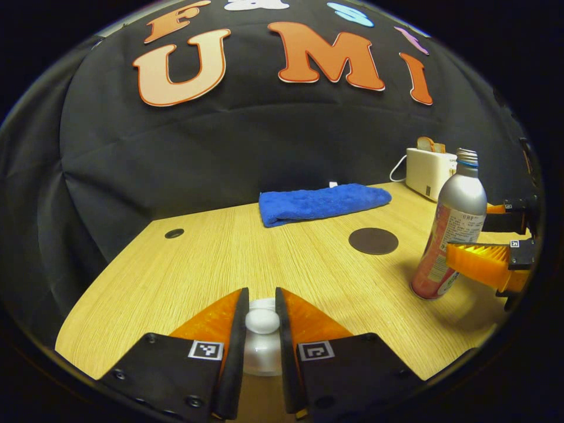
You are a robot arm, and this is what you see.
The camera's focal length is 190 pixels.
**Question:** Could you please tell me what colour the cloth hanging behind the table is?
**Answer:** Black

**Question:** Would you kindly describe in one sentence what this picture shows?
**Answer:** A wide-angle view from a gripper with orange-and-black fingers shows a light wooden table with a blue towel, a metallic bottle and a white toaster on it, in front of a dark cloth decorated with large letters.

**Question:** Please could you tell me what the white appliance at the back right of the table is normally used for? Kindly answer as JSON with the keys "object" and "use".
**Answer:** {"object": "toaster", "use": "toasting slices of bread"}

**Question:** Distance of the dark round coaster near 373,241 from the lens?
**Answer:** About 320 mm

